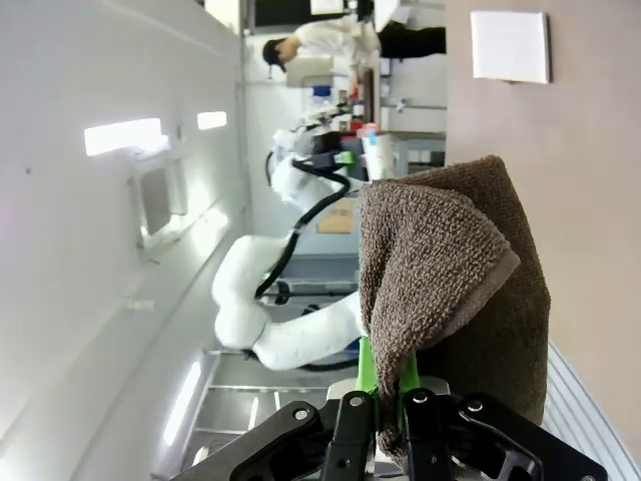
The surface at (94, 170) appears at a camera distance of seven feet.
In the depth comparison of the surface at (200, 296) and the towel at pixel (451, 272), the closer one is the towel at pixel (451, 272).
The photo places the surface at (256, 149) at a depth of nineteen feet.
